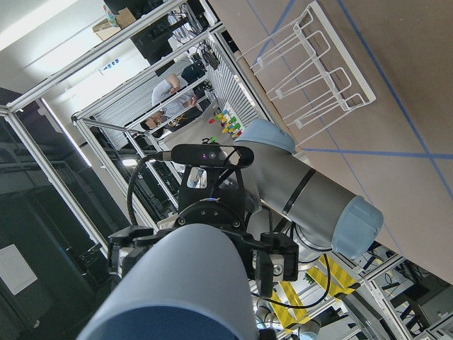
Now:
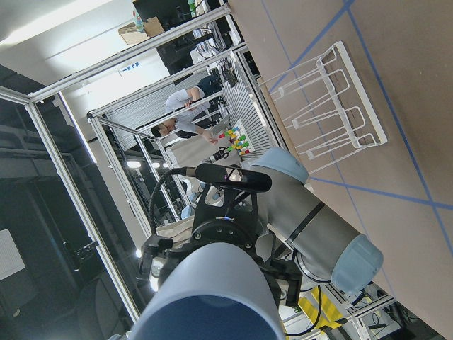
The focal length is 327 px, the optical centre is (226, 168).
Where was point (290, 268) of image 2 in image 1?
[285, 241]
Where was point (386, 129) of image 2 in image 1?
[373, 86]
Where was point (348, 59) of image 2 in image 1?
[325, 19]
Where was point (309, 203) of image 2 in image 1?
[299, 172]
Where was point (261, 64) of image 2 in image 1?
[239, 40]
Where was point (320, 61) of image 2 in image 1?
[297, 25]
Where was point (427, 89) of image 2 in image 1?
[410, 36]
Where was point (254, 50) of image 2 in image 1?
[230, 27]
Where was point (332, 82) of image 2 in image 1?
[312, 45]
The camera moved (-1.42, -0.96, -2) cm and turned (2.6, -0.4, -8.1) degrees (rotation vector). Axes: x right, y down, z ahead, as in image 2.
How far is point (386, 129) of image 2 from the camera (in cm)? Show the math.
Same point in image 1: (373, 86)
Lens distortion: small
Corrected for the turn = (373, 86) rotated by (-2.6, 0.4, 8.1) degrees = (383, 123)
Shift in y = 123 - 129 = -6 px, too small to triangulate
Depth by eye ≈ 65.1 cm
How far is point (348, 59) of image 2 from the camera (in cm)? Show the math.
Same point in image 1: (325, 19)
Lens distortion: small
Corrected for the turn = (325, 19) rotated by (-2.6, 0.4, 8.1) degrees = (344, 51)
Shift in y = 51 - 59 = -8 px, too small to triangulate
Depth by eye ≈ 66.2 cm
